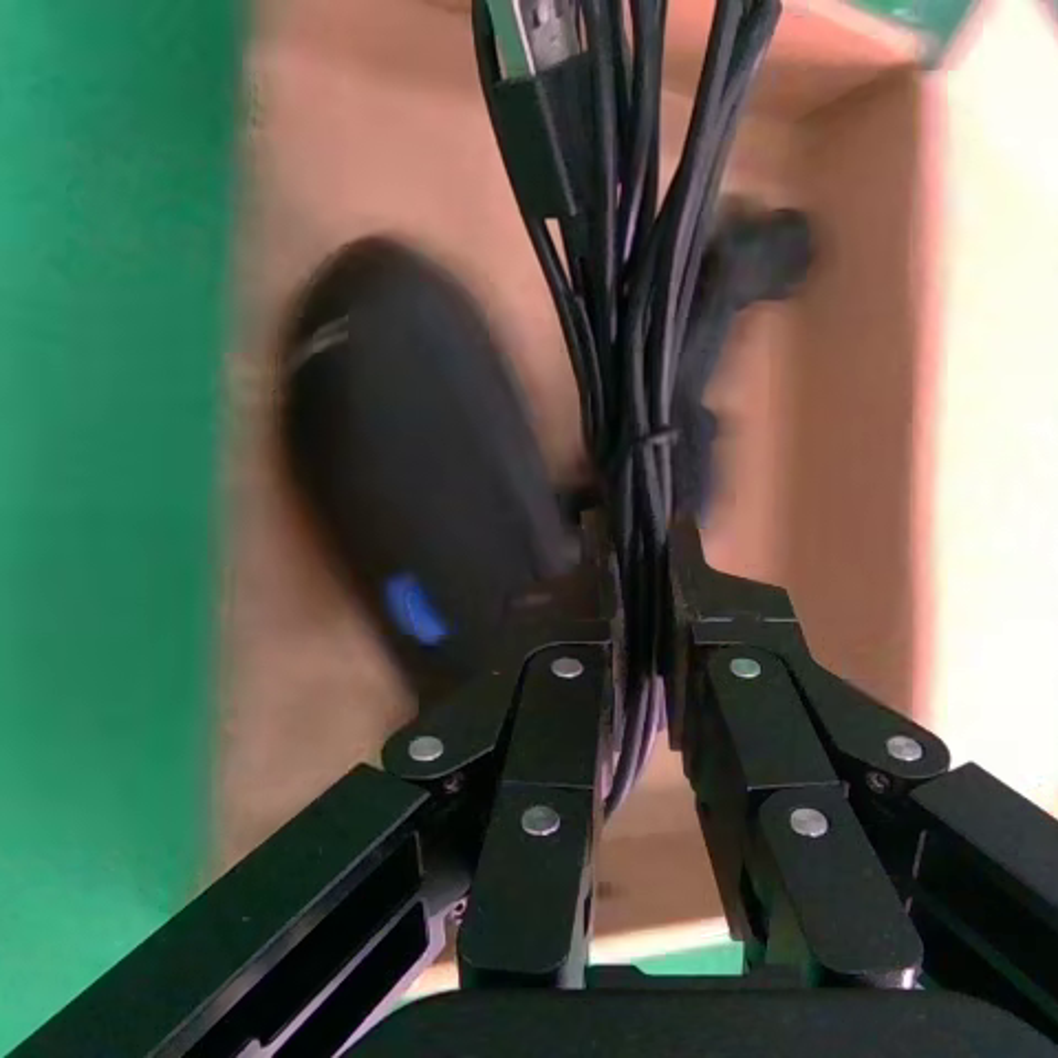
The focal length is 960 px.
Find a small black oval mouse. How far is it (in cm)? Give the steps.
Pixel: (424, 519)
Opposite edges: (312, 517), (521, 399)
Span in the image = sqrt((521 - 312)^2 + (517 - 399)^2) = 240 px
Real span: about 5.8 cm
Distance from the camera = focal length * real span / span in the image = 960 * 5.8 / 240 = 23.2 cm
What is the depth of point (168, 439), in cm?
21.3
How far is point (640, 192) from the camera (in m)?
0.125
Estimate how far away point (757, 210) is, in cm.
29.1
